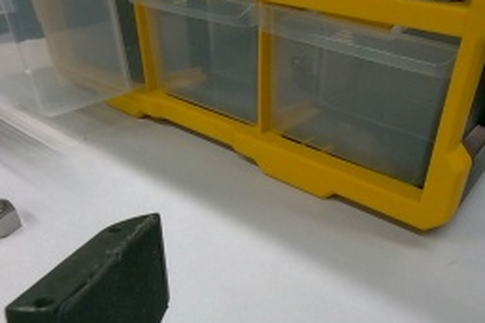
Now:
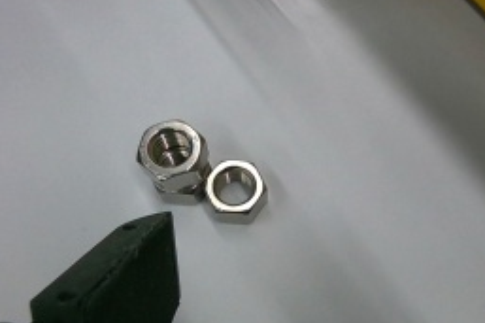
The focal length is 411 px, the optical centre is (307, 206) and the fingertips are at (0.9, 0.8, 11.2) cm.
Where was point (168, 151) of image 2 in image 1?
out of view
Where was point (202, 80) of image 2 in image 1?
out of view
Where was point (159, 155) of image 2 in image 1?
out of view
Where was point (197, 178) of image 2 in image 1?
out of view
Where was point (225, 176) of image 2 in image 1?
out of view
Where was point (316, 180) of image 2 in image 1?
[63, 212]
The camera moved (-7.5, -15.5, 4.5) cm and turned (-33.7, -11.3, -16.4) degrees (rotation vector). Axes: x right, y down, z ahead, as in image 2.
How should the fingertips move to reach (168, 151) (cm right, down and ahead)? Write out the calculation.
In image 1: out of view, so can't triangulate
Depth ≈ 14.1 cm
Right of the camera = (x − centre x) × depth / focal length = (168 − 307) × 14.1 / 411 = -4.8 cm
Down from the camera = (y − centre y) × depth / focal length = (151 − 206) × 14.1 / 411 = -1.9 cm
From the fingertips = (right, down, depth) − fingertips = (-4.8, -1.9, 14.1) − (0.9, 0.8, 11.2) = (-5.7, -2.7, 2.9) cm
Between the fingers? no
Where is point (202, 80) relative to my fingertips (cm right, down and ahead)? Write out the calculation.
In image 1: out of view, so can't triangulate
Depth ≈ 17.3 cm
Right of the camera = (x − centre x) × depth / focal length = (202 − 307) × 17.3 / 411 = -4.4 cm
Down from the camera = (y − centre y) × depth / focal length = (80 − 206) × 17.3 / 411 = -5.3 cm
From the fingertips = (right, down, depth) − fingertips = (-4.4, -5.3, 17.3) − (0.9, 0.8, 11.2) = (-5.3, -6.1, 6.1) cm
Between the fingers? no
